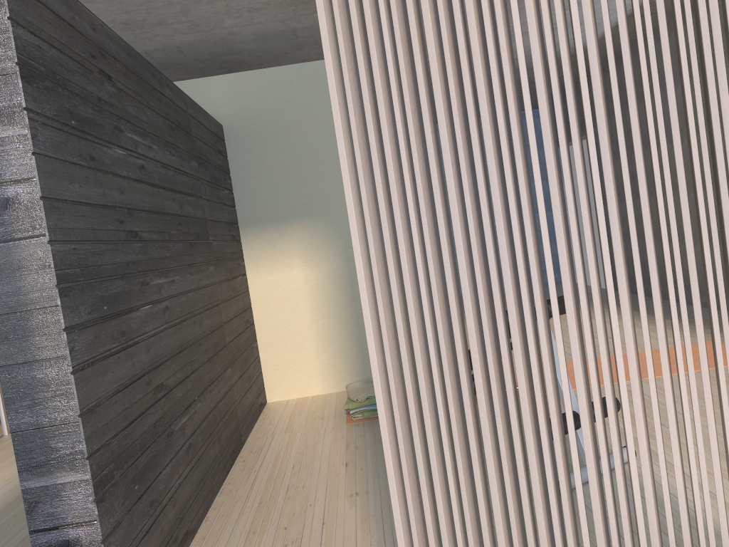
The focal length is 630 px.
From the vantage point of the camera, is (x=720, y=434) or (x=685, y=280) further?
(x=685, y=280)

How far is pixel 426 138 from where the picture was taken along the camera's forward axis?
4.22 feet

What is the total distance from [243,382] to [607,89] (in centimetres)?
574

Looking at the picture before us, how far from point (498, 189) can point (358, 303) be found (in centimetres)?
360

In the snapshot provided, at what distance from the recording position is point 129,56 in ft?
9.10

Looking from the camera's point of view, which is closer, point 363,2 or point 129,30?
point 363,2

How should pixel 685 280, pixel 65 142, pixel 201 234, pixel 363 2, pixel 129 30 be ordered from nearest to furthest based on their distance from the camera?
1. pixel 363 2
2. pixel 65 142
3. pixel 201 234
4. pixel 129 30
5. pixel 685 280

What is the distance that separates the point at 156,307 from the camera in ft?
8.63

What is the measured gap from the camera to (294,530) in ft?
8.49

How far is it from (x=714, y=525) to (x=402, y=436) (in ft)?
4.86

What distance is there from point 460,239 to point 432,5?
480mm

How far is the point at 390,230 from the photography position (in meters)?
1.30

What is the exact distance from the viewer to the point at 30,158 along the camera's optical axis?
178 centimetres

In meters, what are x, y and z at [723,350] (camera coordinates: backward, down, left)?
(-4.38, 0.54, -2.49)

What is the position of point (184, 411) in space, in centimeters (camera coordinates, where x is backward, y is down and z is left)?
(-280, 61, 80)

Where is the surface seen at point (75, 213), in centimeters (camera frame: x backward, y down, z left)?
(-198, -19, 91)

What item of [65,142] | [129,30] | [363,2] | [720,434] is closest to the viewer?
[363,2]

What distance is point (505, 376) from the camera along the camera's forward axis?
1314mm

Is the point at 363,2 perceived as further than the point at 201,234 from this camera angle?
No

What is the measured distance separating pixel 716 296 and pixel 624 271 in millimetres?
5271

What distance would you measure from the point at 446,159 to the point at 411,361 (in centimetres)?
42

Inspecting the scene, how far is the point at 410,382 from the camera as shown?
131 cm

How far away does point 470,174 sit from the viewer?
1.31m
